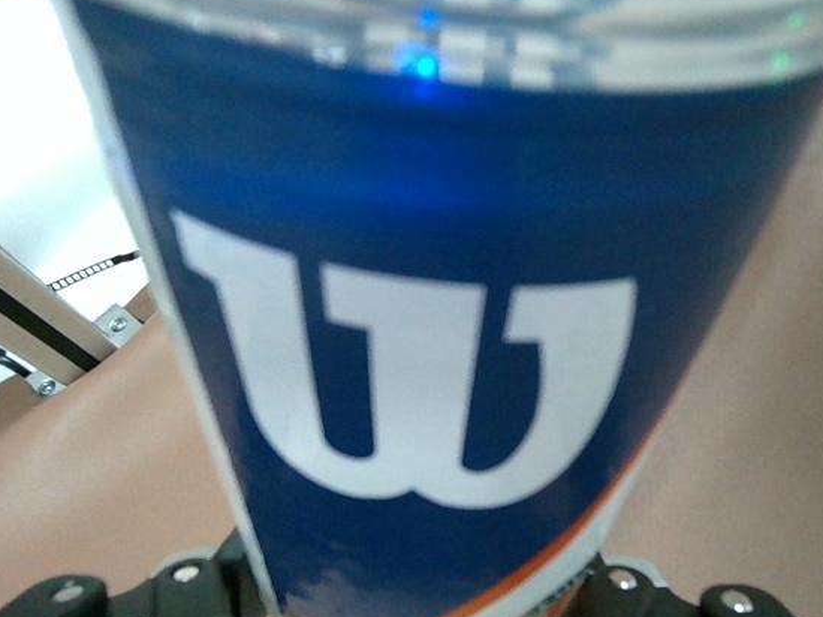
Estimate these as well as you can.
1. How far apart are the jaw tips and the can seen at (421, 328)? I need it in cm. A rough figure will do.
13 centimeters
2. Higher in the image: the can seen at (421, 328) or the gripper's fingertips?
the can seen at (421, 328)
